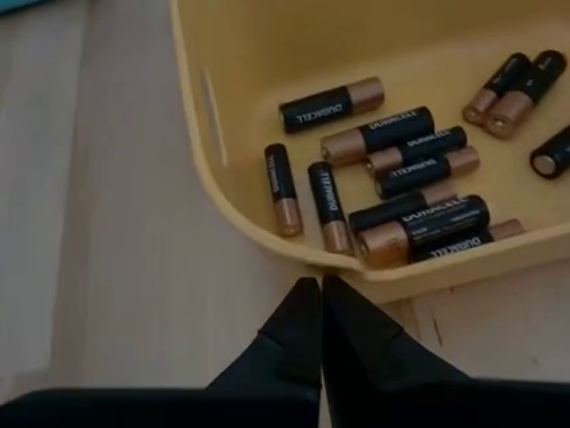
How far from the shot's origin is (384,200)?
188mm

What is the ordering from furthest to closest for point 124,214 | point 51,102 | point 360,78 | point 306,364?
1. point 51,102
2. point 360,78
3. point 124,214
4. point 306,364

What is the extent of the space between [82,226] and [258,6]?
12.5 centimetres

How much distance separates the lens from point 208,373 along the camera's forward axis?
160 mm

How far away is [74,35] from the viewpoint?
0.27 m

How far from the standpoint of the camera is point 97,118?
0.23 meters

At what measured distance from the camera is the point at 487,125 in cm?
19.9

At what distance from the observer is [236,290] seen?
17.6 centimetres

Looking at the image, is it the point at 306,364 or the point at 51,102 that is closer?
the point at 306,364

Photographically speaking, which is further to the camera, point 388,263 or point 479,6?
point 479,6

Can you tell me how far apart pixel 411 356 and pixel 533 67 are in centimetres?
18.8

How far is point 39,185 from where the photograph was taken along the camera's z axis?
8.37 inches

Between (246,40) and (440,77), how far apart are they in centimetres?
9.8

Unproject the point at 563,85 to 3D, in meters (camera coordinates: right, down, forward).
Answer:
(0.132, -0.061, 0.212)

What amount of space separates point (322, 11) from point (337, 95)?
0.122 feet

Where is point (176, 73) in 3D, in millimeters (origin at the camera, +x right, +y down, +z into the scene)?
(-61, -79, 245)

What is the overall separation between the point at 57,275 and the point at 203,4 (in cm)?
12.8

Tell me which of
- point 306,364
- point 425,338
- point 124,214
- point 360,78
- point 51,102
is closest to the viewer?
point 306,364

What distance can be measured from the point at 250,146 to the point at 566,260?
0.453 ft

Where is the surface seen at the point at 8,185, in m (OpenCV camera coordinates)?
(-0.140, -0.014, 0.214)

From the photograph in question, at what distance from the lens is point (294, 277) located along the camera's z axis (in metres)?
0.18

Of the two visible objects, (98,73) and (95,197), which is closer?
(95,197)

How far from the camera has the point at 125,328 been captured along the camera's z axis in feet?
0.56
